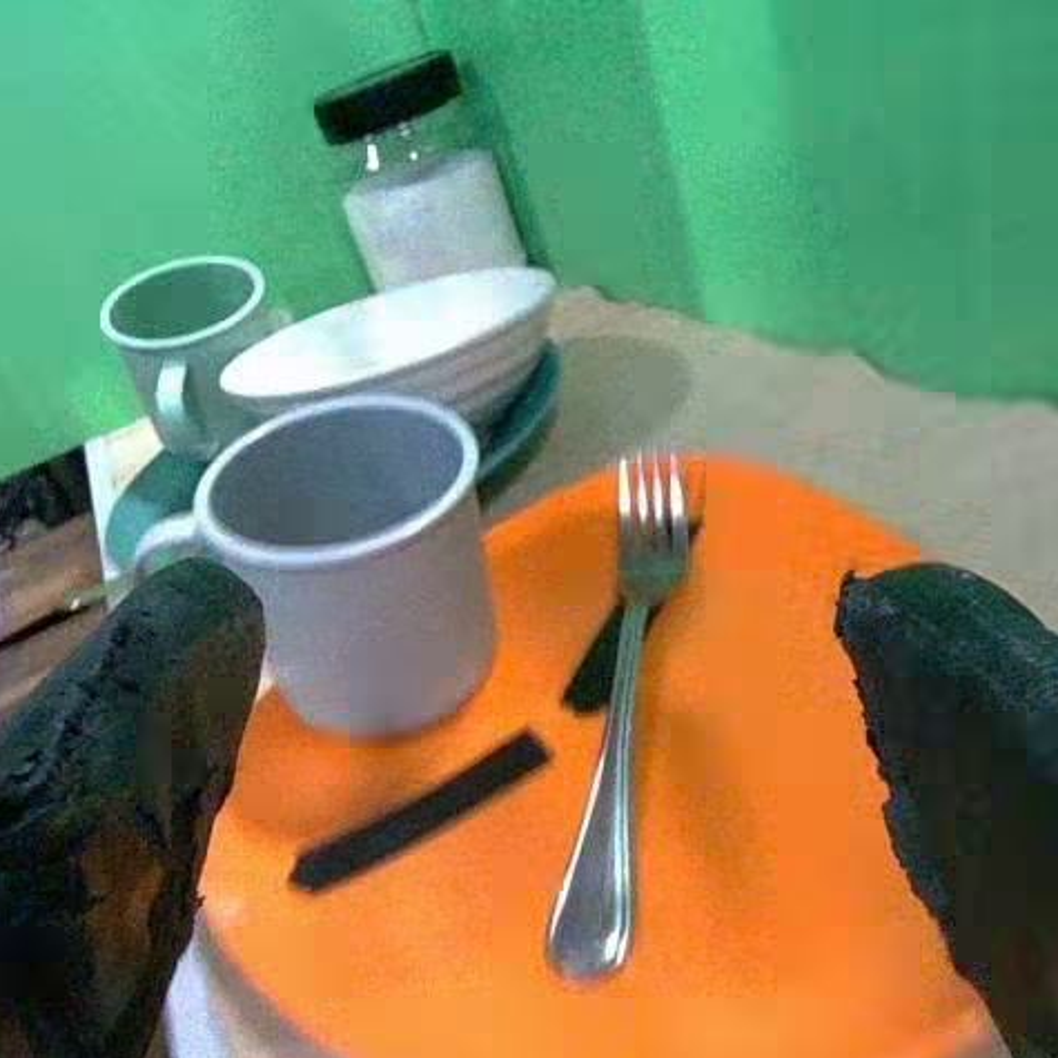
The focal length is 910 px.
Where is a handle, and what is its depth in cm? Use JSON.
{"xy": [177, 410], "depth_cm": 41.4}
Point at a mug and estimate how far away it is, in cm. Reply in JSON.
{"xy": [341, 506], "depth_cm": 29.2}
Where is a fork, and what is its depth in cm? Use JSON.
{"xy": [593, 914], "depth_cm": 21.7}
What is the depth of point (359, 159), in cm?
51.1
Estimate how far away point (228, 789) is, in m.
0.09
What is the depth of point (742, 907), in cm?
20.8
